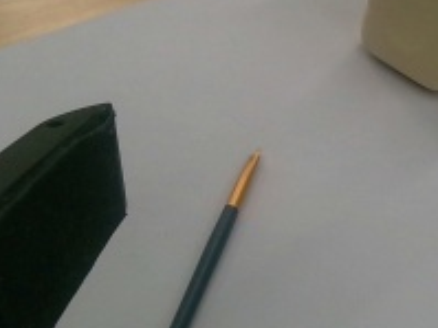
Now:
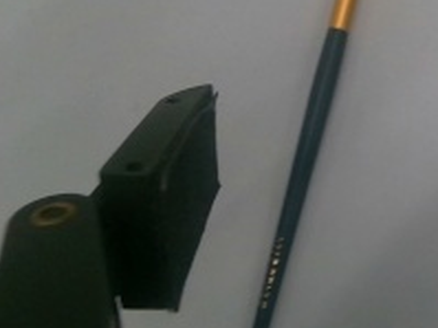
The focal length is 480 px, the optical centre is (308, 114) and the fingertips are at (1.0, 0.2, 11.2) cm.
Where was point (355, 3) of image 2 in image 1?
[246, 192]
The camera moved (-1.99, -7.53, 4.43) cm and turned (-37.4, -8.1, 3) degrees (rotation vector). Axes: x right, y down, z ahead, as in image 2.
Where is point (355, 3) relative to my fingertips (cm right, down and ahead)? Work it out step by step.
Match in image 1: (246, 192)
Lens distortion: small
Without the rotation = (246, 192) rotated by (37.4, 8.1, -3) degrees = (309, -141)
Disparity in y = -141 - 3 = -144 px
Pixels from centre = -141 - 114 = -255 px
Depth = (focal length × move down - pixels from centre × move ahead) / disparity = (480 × (-7.53) - (-255) × 4.43) / (-144) = (-3614.4 - (-1129.65)) / (-144) = -2484.75 / (-144) = 17.3 cm
Right of the camera = (x - centre x) × depth / focal length = (355 - 308) × 17.3 / 480 = 1.7 cm
Down from the camera = (y - centre y) × depth / focal length = (3 - 114) × 17.3 / 480 = -4.0 cm
From the fingertips = (right, down, depth) - fingertips = (1.7, -4.0, 17.3) - (1.0, 0.2, 11.2) = (0.7, -4.2, 6.1) cm
If I closed now, would that point be between the fingertips? no
